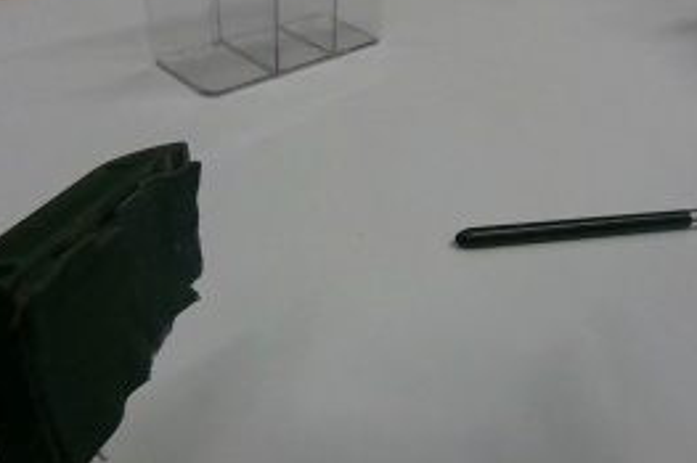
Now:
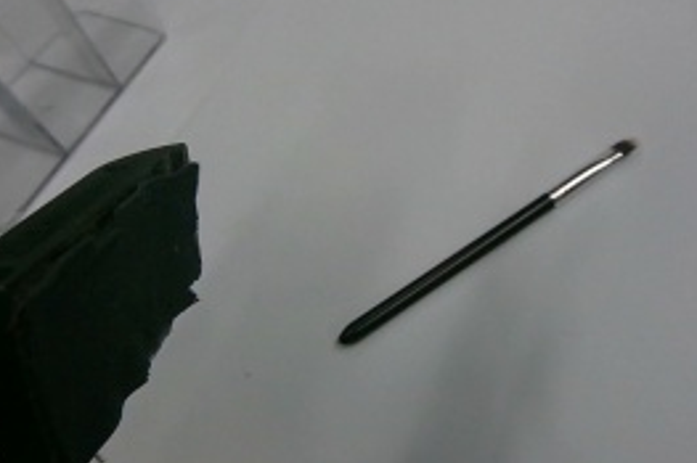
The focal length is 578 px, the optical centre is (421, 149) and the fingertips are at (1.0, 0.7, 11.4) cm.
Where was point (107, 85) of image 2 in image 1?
[323, 50]
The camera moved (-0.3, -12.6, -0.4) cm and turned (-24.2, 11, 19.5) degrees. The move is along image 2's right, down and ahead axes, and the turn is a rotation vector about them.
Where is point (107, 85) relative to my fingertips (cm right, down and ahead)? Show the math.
Same point in image 1: (323, 50)
Lens distortion: small
With the camera's turn undone = (323, 50) rotated by (24.2, -11, -19.5) degrees = (92, -177)
Disparity in y = -177 − 85 = -262 px
Pixels from centre = -177 − 149 = -326 px
Depth = (focal length × move down − pixels from centre × move ahead) / disparity = (578 × (-12.6) − (-326) × (-0.4)) / (-262) = (-7282.8 − 130.4) / (-262) = -7413.2 / (-262) = 28.3 cm
Right of the camera = (x − centre x) × depth / focal length = (107 − 421) × 28.3 / 578 = -15.4 cm
Down from the camera = (y − centre y) × depth / focal length = (85 − 149) × 28.3 / 578 = -3.1 cm
From the fingertips = (right, down, depth) − fingertips = (-15.4, -3.1, 28.3) − (1.0, 0.7, 11.4) = (-16.4, -3.8, 16.9) cm
Between the fingers? no
